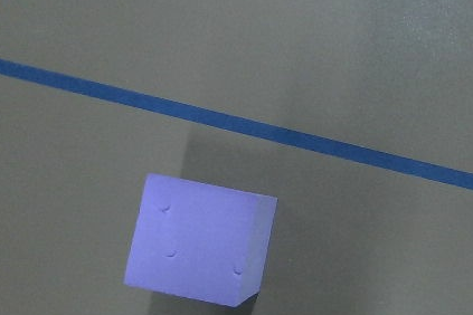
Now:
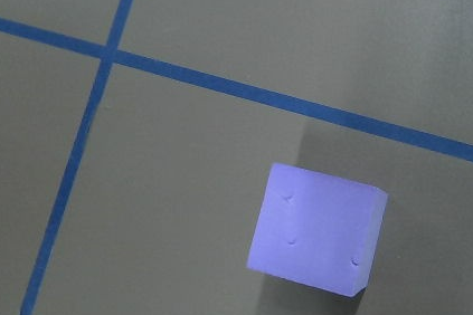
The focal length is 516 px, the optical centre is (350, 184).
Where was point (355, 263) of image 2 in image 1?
[237, 272]
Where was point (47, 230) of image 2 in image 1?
out of view
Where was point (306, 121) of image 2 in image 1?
[191, 126]
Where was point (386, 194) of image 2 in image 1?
[275, 199]
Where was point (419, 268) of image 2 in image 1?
[311, 270]
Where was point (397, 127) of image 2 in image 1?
[284, 130]
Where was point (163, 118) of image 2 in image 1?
[35, 127]
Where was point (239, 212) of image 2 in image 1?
[123, 224]
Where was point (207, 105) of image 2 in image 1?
[83, 112]
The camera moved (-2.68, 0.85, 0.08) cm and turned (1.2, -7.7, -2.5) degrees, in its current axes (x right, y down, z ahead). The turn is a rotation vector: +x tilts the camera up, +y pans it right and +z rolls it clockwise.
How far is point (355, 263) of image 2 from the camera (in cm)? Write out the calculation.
In image 1: (237, 272)
Lens distortion: small
Corrected for the turn = (237, 272) rotated by (-1.2, 7.7, 2.5) degrees = (304, 278)
Disparity in x = 304 − 355 = -51 px
Pixels from centre = 304 − 350 = -46 px
Depth = (focal length × move right − pixels from centre × move ahead) / disparity = (516 × (-2.68) − (-46) × 0.08) / (-51) = (-1382.88 − (-3.68)) / (-51) = -1379.2 / (-51) = 27.0 cm
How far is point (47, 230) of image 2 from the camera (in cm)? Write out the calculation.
In image 1: out of view, so can't triangulate
Estimated depth ≈ 37.3 cm
